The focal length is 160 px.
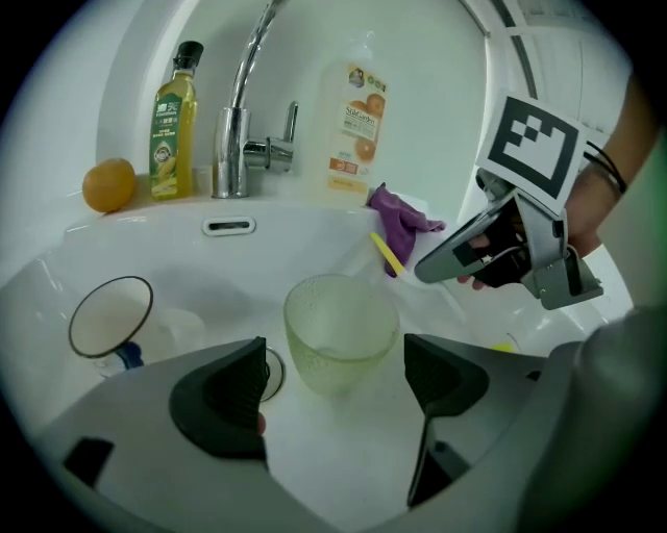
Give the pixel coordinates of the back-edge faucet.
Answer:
(242, 115)

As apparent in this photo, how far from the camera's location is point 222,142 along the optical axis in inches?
5.10

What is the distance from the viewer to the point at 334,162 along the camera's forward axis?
0.597 feet

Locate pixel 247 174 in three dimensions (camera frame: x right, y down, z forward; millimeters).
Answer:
(-114, -118, 174)

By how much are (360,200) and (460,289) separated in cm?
21.1

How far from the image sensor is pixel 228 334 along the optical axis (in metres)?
0.15

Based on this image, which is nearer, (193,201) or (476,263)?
(476,263)

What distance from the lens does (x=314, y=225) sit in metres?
0.19

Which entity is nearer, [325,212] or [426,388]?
[426,388]

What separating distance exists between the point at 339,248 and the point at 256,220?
0.11m

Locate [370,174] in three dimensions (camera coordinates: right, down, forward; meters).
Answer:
(0.054, -0.137, 0.216)

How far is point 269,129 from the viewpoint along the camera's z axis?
0.18 meters

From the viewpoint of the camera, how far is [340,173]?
0.19m

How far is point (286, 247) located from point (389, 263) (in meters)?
0.18

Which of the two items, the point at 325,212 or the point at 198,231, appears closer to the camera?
the point at 198,231

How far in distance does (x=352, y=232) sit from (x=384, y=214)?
2.42 inches

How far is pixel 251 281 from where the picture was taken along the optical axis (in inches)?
6.84

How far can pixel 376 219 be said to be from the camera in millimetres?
240
